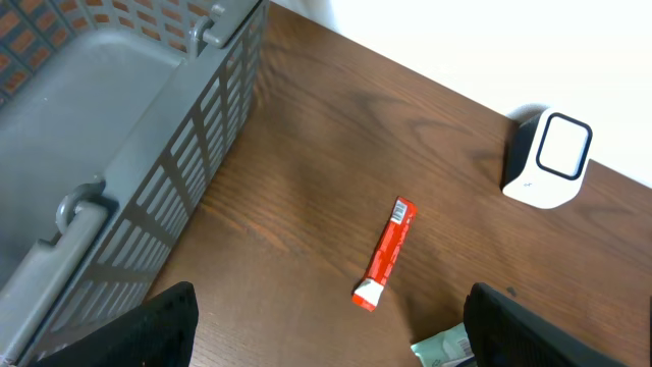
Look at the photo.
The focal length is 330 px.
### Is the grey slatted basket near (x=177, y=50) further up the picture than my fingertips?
Yes.

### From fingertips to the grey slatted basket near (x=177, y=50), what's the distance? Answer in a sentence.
The straight-line distance between the gripper tips and the grey slatted basket near (x=177, y=50) is 43.1 cm.

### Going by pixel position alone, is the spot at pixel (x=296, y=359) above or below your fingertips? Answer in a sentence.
The spot at pixel (x=296, y=359) appears below the fingertips in the photo.

